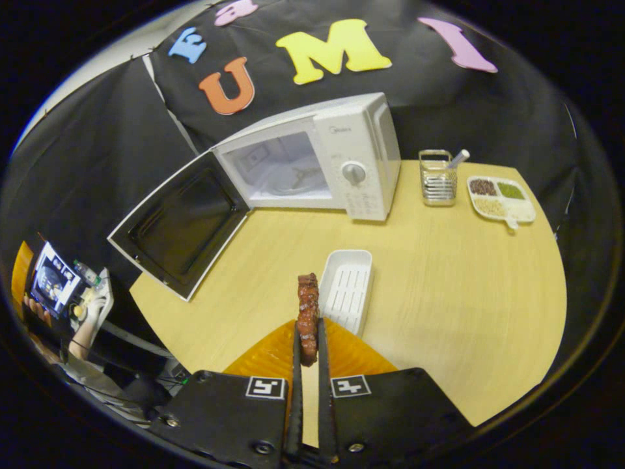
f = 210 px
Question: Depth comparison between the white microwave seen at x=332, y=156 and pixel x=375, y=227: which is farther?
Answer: Pixel x=375, y=227.

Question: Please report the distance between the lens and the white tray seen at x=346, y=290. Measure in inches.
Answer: 12.2in or so.

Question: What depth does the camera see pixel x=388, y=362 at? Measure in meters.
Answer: 0.079m, roughly.

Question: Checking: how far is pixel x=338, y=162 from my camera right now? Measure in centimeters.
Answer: Close to 32.8cm.

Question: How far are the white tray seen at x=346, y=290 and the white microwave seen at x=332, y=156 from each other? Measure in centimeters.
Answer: The distance is about 24.6cm.

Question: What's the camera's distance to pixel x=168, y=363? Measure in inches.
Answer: Roughly 48.2in from the viewpoint.

